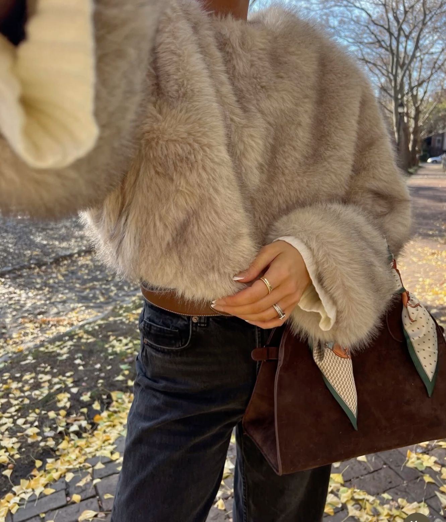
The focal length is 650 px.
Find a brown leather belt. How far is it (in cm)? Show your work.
Location: (178, 305)
Edges: (141, 290), (230, 315)
Span in the image = √((230 - 141)² + (315 - 290)²) = 92 px
Real span ≈ 17.5 cm
Distance from the camera = focal length × real span / span in the image = 650 × 17.5 / 92 = 123.6 cm
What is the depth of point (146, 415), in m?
1.250
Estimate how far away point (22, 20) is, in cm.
83.5
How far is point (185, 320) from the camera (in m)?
1.237
